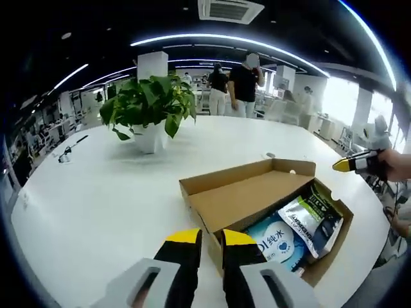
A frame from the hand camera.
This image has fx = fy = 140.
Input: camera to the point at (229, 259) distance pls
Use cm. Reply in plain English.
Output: From the viewpoint of this photo, the point at (229, 259) is 6.0 cm away.
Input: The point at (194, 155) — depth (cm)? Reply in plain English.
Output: The camera sees the point at (194, 155) at a depth of 48.4 cm.
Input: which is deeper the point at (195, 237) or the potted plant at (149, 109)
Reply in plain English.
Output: Of the point at (195, 237) and the potted plant at (149, 109), the more remote from the camera is the potted plant at (149, 109).
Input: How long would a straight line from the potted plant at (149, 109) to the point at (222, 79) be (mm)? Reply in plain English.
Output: The actual distance between the potted plant at (149, 109) and the point at (222, 79) is close to 2401 mm.
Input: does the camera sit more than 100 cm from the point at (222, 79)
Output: Yes
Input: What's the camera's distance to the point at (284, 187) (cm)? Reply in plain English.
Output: Relative to the camera, the point at (284, 187) sits at a depth of 26.4 cm.
